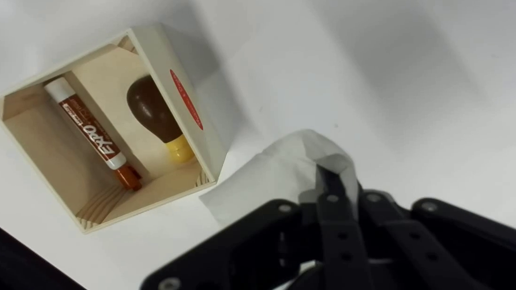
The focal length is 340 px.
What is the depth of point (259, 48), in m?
0.297
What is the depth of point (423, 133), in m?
0.322
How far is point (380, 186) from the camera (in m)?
0.344
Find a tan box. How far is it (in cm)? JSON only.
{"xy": [100, 73], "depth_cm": 30.8}
